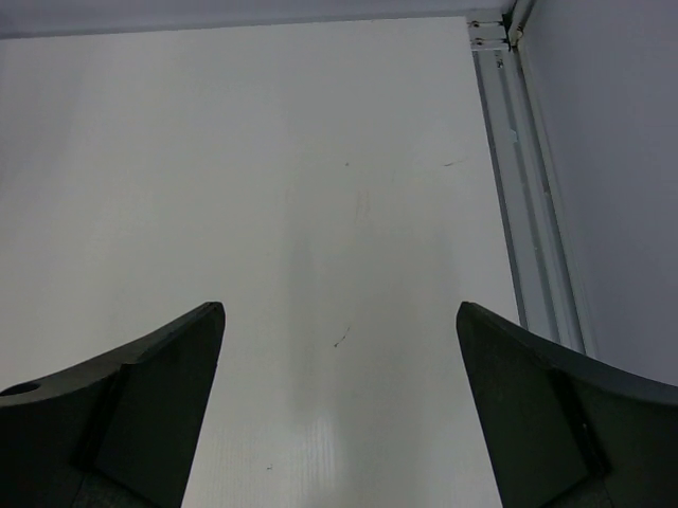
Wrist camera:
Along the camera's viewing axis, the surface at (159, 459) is 99 mm out.
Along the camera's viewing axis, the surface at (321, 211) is 444 mm out.
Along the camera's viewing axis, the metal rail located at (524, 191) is 459 mm out.
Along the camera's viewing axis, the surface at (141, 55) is 522 mm out.
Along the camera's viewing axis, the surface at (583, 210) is 440 mm out.
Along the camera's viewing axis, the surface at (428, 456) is 363 mm out.
